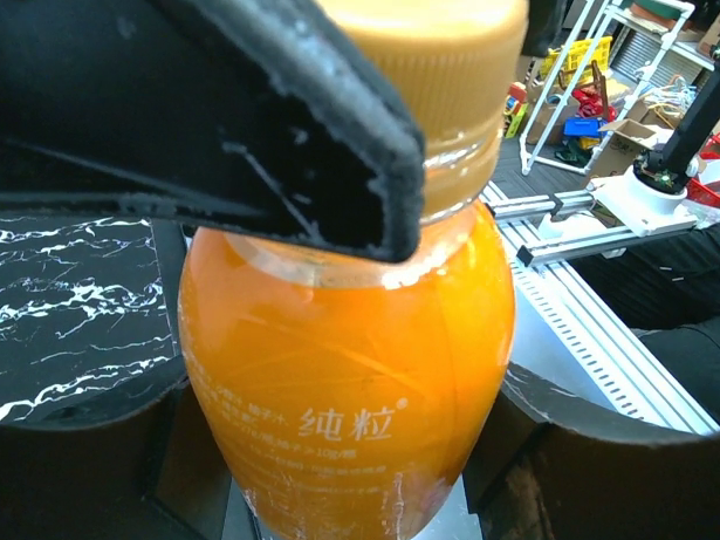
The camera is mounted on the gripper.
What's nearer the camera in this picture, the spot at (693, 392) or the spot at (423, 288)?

the spot at (423, 288)

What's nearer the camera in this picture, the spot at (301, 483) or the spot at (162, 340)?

the spot at (301, 483)

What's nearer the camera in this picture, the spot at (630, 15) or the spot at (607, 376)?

the spot at (607, 376)

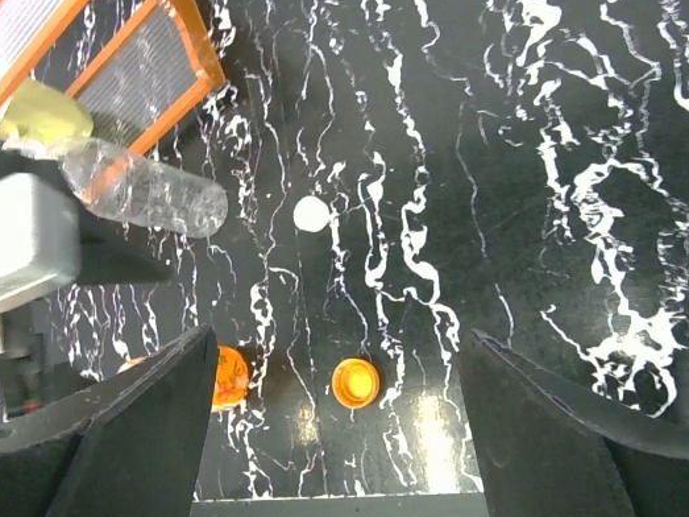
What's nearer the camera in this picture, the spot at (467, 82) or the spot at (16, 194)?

the spot at (16, 194)

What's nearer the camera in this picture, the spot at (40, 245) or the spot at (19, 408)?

the spot at (40, 245)

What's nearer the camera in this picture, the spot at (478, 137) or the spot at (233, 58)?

the spot at (478, 137)

